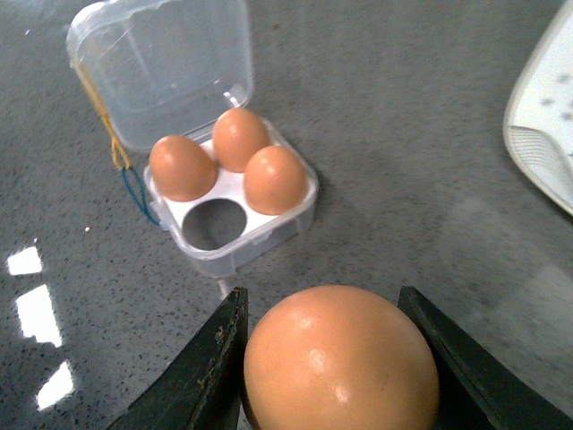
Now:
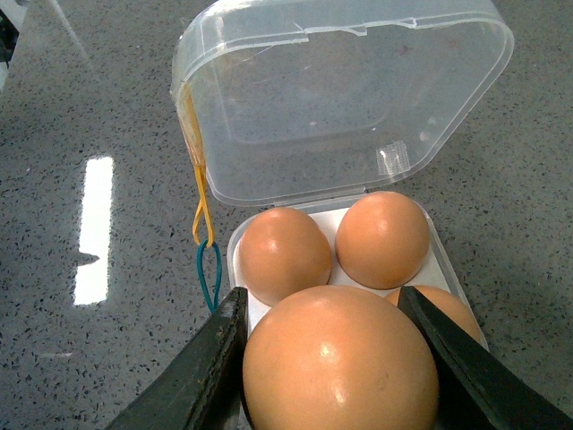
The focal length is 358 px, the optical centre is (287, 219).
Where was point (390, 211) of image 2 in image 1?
[235, 118]
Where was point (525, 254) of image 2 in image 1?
[348, 135]
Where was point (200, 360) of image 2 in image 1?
on the gripper
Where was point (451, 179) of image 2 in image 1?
[292, 108]
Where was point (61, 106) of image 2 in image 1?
out of view
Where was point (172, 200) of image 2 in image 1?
[100, 181]
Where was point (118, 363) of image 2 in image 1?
[96, 285]
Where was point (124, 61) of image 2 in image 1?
[25, 104]
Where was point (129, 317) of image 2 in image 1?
[94, 258]
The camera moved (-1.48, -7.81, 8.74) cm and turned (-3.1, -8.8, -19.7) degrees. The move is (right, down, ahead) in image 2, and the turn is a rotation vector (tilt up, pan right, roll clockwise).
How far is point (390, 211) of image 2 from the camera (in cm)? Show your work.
In image 1: (235, 118)
Lens distortion: small
Corrected for the turn = (235, 118) rotated by (3.1, 8.8, 19.7) degrees = (330, 95)
Shift in y = 95 - 211 = -116 px
Pixels from centre = 95 - 219 = -124 px
Depth = (focal length * move down - pixels from centre * move ahead) / shift = (358 * (-7.81) - (-124) * 8.74) / (-116) = (-2795.98 - (-1083.76)) / (-116) = -1712.22 / (-116) = 14.8 cm
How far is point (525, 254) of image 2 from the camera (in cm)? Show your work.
In image 1: (348, 135)
Lens distortion: small
Corrected for the turn = (348, 135) rotated by (3.1, 8.8, 19.7) degrees = (437, 147)
Shift in y = 147 - 254 = -107 px
Pixels from centre = 147 - 219 = -72 px
Depth = (focal length * move down - pixels from centre * move ahead) / shift = (358 * (-7.81) - (-72) * 8.74) / (-107) = (-2795.98 - (-629.28)) / (-107) = -2166.7 / (-107) = 20.2 cm
